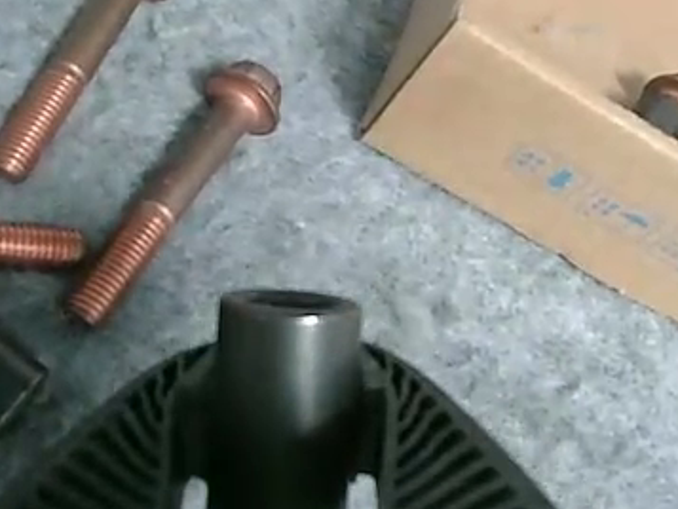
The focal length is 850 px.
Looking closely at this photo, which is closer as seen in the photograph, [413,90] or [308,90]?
[413,90]

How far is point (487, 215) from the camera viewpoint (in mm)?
233

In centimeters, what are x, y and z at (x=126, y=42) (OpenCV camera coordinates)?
(-5.2, -5.2, 20.8)

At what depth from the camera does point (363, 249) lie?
0.211 metres

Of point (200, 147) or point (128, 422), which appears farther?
point (200, 147)

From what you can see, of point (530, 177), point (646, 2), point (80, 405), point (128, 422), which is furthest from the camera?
point (646, 2)

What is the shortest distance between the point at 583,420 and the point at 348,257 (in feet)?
0.234

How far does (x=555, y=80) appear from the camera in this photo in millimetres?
188

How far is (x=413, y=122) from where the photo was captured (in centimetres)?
21.1

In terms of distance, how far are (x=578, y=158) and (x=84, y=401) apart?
12.3cm

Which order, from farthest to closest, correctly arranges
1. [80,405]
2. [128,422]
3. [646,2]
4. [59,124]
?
1. [646,2]
2. [59,124]
3. [80,405]
4. [128,422]

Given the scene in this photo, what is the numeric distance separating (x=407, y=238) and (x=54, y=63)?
9.5cm

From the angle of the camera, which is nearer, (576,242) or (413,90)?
(413,90)

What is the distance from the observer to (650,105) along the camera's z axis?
25.8cm

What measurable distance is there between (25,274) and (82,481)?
3.52 inches

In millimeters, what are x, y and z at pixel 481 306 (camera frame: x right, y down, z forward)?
(36, 13, 219)

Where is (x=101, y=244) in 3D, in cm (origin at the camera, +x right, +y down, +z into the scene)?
(-5.1, -0.2, 18.5)

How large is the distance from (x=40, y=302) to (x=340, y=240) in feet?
0.235

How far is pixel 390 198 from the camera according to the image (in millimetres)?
221

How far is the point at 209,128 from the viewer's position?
19.7 centimetres

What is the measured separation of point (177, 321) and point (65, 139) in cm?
4.9

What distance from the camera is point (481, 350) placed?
0.696ft

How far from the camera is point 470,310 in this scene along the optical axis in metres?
0.216
